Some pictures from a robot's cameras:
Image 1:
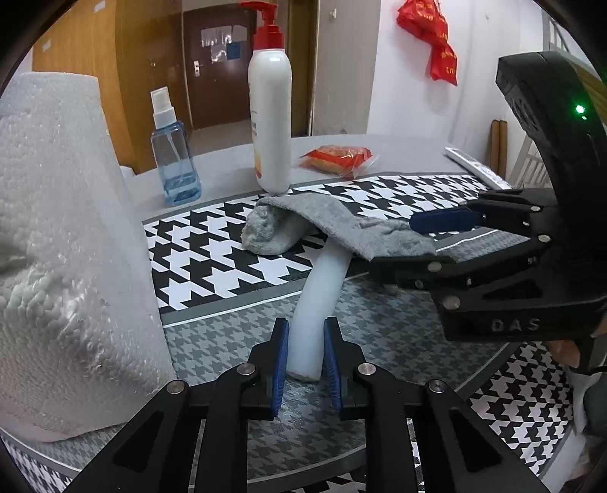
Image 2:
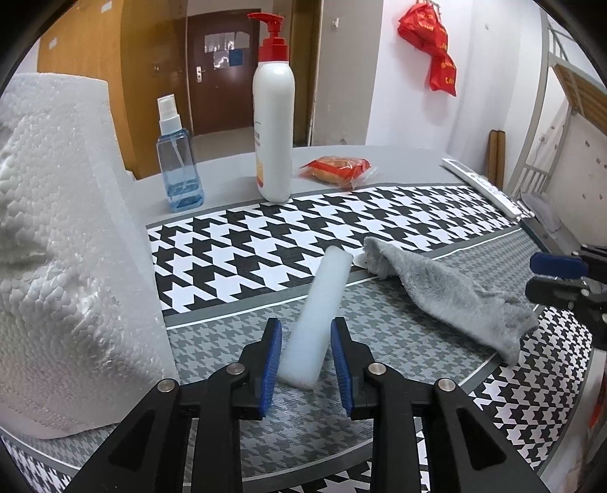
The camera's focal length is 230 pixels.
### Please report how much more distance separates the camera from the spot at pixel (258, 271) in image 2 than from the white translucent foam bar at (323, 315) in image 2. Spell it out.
four centimetres

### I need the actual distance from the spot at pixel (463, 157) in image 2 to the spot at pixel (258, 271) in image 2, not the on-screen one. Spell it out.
two hundred eight centimetres

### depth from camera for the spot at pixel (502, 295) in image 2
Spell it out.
sixteen centimetres

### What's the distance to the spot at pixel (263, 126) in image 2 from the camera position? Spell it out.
eighteen centimetres

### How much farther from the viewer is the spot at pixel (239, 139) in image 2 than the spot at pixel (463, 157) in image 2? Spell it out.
one hundred nineteen centimetres

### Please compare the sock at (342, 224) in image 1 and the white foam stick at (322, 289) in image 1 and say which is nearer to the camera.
the white foam stick

